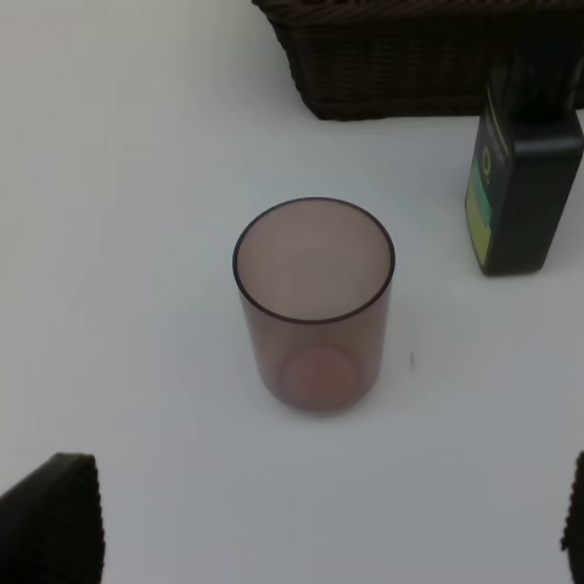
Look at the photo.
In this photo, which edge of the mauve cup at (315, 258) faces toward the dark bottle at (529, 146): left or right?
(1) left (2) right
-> 2
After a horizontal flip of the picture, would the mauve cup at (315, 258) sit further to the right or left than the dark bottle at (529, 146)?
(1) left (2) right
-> 2
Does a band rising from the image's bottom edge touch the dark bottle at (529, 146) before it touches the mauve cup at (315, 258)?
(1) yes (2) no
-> 2
